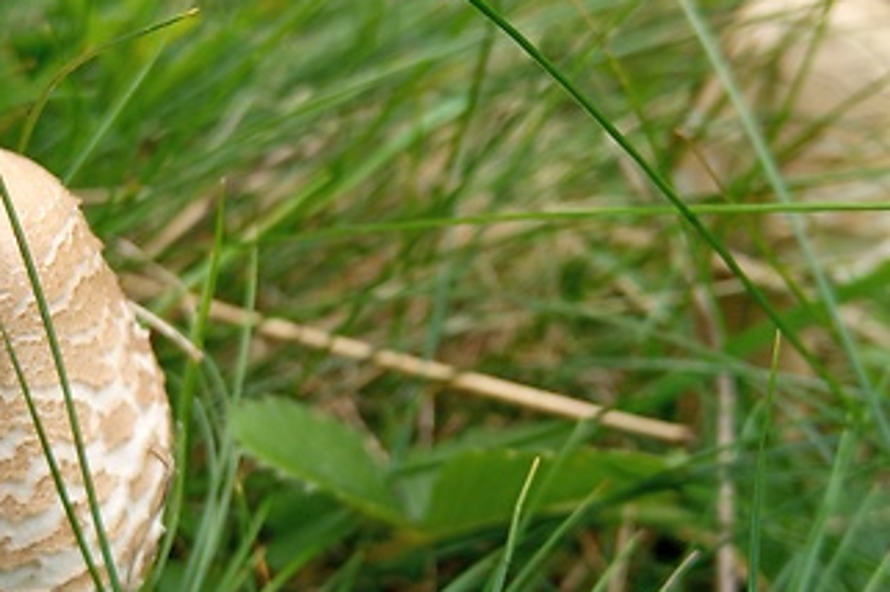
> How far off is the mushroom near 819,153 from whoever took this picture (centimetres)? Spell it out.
thirty-six centimetres
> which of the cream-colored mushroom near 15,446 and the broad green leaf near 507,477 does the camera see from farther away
the broad green leaf
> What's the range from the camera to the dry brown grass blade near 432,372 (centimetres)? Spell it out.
thirty-two centimetres
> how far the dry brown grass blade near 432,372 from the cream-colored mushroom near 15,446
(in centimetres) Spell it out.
nine centimetres
